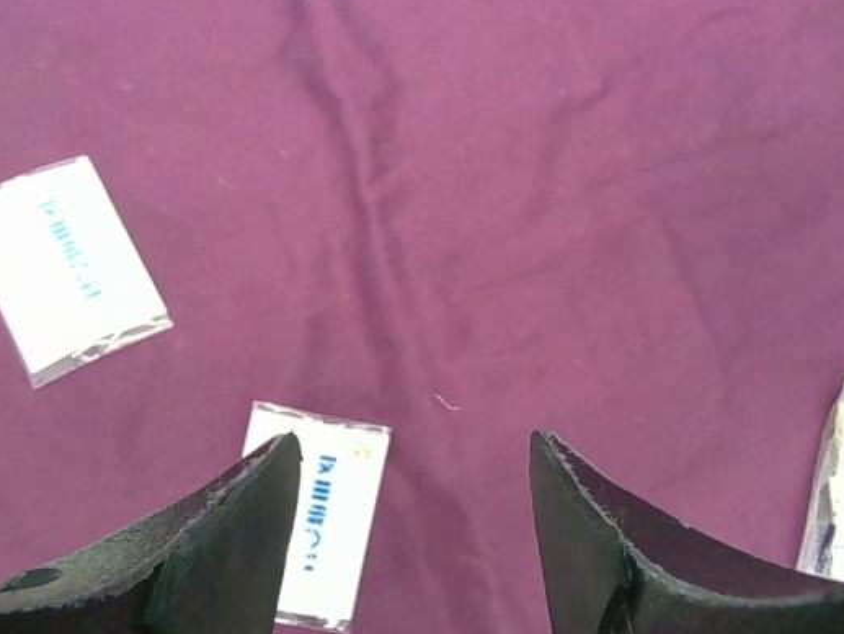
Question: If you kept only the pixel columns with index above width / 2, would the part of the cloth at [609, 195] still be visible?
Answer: yes

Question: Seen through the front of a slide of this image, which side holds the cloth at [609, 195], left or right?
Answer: right

